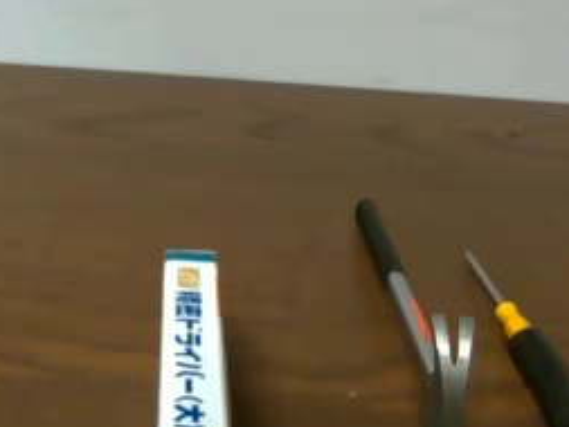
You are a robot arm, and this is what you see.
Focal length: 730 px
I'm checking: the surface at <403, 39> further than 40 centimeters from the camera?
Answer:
yes
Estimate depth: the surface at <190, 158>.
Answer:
48.8 centimeters
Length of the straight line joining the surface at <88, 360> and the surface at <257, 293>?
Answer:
9.5 centimeters
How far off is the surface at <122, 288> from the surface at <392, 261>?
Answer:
14.2 centimeters
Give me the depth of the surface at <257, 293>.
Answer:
38.1 centimeters
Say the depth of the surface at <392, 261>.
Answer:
39.6 centimeters
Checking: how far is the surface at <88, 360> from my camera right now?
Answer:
32.7 centimeters
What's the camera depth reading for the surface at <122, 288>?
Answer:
37.2 centimeters
